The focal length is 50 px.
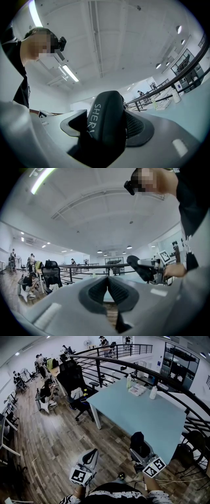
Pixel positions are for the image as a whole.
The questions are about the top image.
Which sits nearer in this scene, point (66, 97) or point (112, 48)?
point (112, 48)

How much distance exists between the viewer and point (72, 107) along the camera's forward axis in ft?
10.381

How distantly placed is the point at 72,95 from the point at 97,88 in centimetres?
214.5

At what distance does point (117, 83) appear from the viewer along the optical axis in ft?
12.401

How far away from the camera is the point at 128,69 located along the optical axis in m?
4.065

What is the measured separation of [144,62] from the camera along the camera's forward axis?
375.3 cm

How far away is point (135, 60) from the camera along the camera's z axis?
11.140ft

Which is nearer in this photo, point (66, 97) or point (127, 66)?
point (66, 97)

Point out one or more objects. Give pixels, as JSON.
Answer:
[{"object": "case", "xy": [104, 119]}, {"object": "table", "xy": [197, 113]}]

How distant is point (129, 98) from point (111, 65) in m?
5.320

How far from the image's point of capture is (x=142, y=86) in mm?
5872

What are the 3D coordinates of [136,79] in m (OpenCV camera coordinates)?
(2.764, -0.554, 3.872)

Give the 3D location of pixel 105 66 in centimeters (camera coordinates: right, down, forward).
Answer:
(7.1, -134.8, 330.0)

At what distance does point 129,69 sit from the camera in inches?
159.50

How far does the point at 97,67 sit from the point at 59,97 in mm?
3161

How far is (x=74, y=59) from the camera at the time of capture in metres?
2.050

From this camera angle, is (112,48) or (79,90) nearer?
(112,48)

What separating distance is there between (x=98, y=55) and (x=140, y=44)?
2.907m
